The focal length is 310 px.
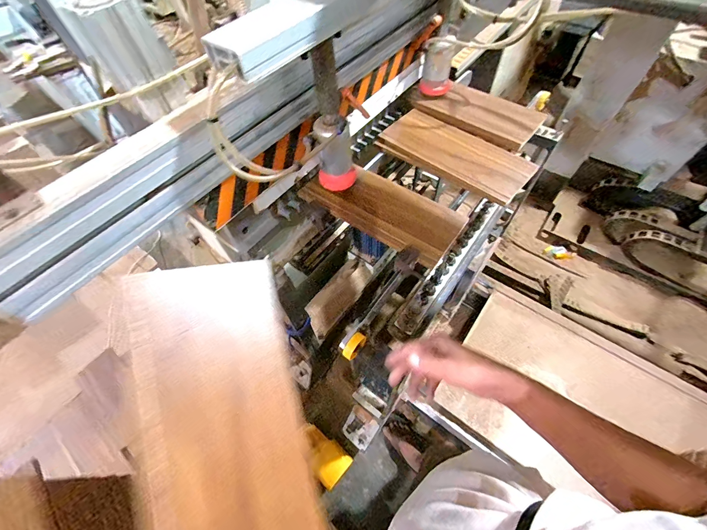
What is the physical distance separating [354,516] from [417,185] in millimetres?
1359

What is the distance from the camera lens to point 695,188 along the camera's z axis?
1526 mm

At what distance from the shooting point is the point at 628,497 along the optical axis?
12.80 inches

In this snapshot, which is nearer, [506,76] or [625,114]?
[625,114]

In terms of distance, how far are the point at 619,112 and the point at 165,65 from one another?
1.817 m

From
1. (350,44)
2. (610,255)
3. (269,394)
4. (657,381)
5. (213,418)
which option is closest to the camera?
(213,418)

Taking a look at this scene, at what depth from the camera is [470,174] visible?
26.39 inches

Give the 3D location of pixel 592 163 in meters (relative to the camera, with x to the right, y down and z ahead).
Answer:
(1.298, -0.550, 1.671)

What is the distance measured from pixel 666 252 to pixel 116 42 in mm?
2010

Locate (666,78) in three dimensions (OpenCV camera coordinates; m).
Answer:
(1.212, -0.725, 1.194)

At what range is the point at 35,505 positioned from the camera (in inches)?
16.74

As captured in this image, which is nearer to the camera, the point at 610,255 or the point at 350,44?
the point at 350,44

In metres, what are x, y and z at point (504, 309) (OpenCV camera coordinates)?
(0.619, 0.182, 1.263)

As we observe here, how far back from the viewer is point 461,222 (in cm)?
61.8

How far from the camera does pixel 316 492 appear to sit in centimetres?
33.1

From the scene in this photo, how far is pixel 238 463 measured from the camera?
0.299 meters

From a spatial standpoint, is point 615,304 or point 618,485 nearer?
point 618,485

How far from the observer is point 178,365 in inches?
11.93

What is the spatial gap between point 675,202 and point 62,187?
242.7 centimetres

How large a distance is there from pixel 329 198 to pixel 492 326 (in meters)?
0.915

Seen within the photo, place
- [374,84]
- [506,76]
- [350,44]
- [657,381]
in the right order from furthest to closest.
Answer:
[506,76] → [657,381] → [374,84] → [350,44]

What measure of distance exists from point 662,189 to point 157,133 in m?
2.227

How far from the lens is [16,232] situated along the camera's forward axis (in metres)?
0.331
